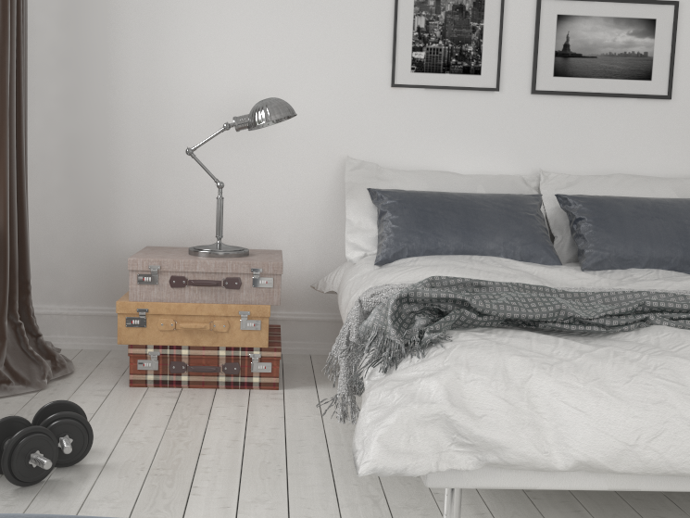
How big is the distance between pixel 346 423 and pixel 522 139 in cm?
188

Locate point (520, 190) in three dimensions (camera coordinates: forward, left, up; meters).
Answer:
(4.00, -0.84, 0.33)

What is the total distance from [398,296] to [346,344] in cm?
41

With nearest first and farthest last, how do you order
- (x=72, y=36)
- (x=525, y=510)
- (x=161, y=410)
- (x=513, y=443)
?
(x=513, y=443), (x=525, y=510), (x=161, y=410), (x=72, y=36)

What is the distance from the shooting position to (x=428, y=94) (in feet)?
13.6

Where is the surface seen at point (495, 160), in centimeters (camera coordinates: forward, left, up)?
(420, -76, 50)

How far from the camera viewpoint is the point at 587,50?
4170 millimetres

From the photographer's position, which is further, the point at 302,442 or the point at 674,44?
the point at 674,44

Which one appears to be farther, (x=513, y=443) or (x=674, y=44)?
(x=674, y=44)

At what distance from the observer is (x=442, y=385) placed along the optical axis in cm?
194

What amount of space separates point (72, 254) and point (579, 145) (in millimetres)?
2621

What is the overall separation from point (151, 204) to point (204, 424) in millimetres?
1455

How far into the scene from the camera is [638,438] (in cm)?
191

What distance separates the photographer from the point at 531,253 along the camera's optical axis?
3.56 meters

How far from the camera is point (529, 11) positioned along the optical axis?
163 inches

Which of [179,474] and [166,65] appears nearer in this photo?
[179,474]

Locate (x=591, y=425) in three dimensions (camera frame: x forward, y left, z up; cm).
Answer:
(192, -57, -38)

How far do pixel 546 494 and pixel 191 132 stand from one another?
2.46 meters

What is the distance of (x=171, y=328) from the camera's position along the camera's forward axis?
3440 mm

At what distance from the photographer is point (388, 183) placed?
3.88 meters

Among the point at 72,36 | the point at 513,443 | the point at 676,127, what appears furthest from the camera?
the point at 676,127

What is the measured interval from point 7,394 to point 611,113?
10.3ft

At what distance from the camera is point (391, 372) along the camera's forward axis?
2274 mm
